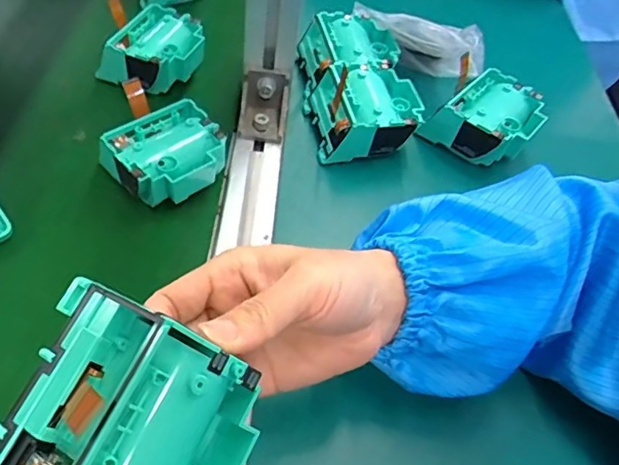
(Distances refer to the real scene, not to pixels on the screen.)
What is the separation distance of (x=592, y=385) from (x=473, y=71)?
0.308 metres

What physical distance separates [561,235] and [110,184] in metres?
0.295

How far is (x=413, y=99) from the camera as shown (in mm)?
422

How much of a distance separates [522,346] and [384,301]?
7.7 centimetres

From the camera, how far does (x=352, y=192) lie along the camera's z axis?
422 millimetres

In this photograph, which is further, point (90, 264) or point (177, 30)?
point (177, 30)

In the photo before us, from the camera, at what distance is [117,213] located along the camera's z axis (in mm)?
371

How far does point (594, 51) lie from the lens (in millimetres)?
672

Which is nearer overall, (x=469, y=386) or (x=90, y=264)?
(x=469, y=386)

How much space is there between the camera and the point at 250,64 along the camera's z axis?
420mm

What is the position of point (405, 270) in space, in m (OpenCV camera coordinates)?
(0.046, 0.018, 0.258)

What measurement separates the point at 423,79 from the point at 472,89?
7.4 centimetres

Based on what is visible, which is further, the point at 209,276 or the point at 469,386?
the point at 469,386

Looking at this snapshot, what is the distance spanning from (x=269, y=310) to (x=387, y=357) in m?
0.094

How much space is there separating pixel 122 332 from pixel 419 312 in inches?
5.53

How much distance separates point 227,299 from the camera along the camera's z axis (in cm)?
22.3

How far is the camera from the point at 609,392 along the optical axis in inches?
11.53

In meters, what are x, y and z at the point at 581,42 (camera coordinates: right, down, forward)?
(0.319, -0.223, 0.654)

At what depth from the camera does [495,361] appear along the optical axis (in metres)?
0.266

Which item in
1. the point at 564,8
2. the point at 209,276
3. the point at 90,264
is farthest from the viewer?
the point at 564,8

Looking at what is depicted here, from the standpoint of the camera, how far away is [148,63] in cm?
42.3

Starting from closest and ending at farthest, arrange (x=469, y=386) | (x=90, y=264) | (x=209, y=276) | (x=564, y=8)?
(x=209, y=276) < (x=469, y=386) < (x=90, y=264) < (x=564, y=8)

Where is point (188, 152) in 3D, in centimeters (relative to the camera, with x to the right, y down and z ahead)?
(-8.5, -5.7, 37.0)
